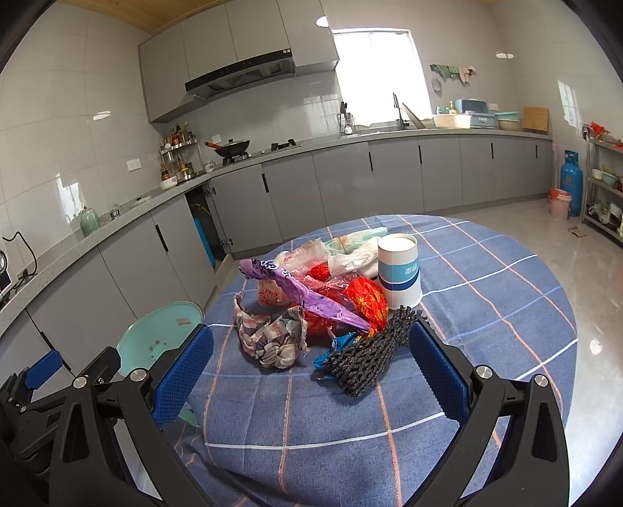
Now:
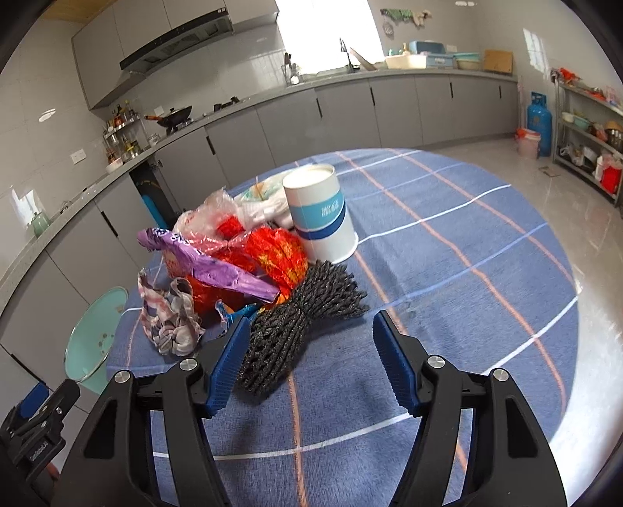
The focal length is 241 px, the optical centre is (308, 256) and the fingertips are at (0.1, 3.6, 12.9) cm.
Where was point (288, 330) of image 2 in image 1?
[386, 351]
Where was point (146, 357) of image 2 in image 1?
[240, 367]
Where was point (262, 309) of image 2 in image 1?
[359, 337]
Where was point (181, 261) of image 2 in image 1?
[290, 293]
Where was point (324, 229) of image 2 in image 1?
[404, 283]
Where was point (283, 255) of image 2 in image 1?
[375, 299]
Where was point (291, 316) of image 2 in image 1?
[387, 341]
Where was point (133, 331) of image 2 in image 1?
[224, 344]
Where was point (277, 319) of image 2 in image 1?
[378, 343]
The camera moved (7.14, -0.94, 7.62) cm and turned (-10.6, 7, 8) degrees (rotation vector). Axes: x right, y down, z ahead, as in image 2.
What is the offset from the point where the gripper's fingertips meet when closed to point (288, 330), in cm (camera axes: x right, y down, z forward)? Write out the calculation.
Match in image 1: (386, 351)
Lens distortion: too large to triangulate
Estimated depth ≈ 15.9 cm
Right of the camera = (x − centre x) × depth ÷ focal length = (288 − 308) × 15.9 ÷ 241 = -1.3 cm
Down from the camera = (y − centre y) × depth ÷ focal length = (330 − 256) × 15.9 ÷ 241 = 4.9 cm
Offset = (right, down, depth) − fingertips = (-1.3, 4.9, 15.9) − (0.1, 3.6, 12.9) = (-1.4, 1.3, 3.0) cm
If I closed now, would that point be between the fingertips? no
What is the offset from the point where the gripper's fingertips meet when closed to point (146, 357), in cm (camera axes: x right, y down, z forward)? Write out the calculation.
Match in image 1: (240, 367)
Lens distortion: too large to triangulate
Estimated depth ≈ 19.4 cm
Right of the camera ≈ -17.0 cm
Down from the camera ≈ 10.6 cm
Offset = (right, down, depth) − fingertips = (-17.0, 10.6, 19.4) − (0.1, 3.6, 12.9) = (-17.1, 7.0, 6.5) cm
If I closed now, would that point be between the fingertips? no
